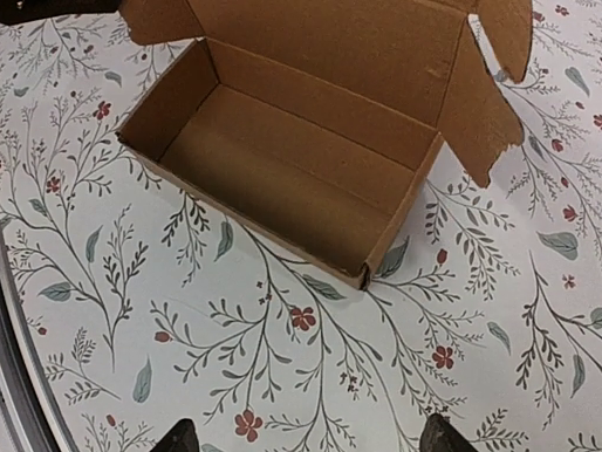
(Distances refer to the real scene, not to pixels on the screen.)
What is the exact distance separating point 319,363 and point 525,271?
14.4 centimetres

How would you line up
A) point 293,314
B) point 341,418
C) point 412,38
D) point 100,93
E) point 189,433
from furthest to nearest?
point 100,93
point 293,314
point 341,418
point 412,38
point 189,433

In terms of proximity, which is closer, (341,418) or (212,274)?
(341,418)

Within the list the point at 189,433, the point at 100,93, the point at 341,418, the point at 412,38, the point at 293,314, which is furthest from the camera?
the point at 100,93

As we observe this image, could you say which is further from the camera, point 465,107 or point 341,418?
point 341,418

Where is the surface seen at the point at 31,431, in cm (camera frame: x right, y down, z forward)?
(-20.2, 15.2, 22.4)

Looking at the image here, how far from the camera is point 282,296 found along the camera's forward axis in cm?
24.1

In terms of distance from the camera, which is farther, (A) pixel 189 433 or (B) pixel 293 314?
(B) pixel 293 314

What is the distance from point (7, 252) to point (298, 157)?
25.6cm

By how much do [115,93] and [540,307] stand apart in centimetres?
37.4

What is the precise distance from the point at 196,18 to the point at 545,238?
276 mm

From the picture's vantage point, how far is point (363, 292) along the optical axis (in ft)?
0.778

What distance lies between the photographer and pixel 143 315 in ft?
0.807

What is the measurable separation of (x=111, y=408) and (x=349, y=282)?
0.177 meters

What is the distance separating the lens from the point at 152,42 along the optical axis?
0.239 meters

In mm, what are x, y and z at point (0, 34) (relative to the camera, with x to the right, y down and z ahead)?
(-410, -263, 395)

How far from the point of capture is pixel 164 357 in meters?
0.235

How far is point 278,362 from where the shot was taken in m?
0.228

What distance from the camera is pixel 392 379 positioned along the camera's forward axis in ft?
0.714

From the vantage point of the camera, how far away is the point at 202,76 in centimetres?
27.8

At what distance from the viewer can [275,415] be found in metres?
0.217

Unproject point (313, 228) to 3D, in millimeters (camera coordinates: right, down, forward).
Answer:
(8, 2, 253)

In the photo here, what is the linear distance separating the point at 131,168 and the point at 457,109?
9.14 inches
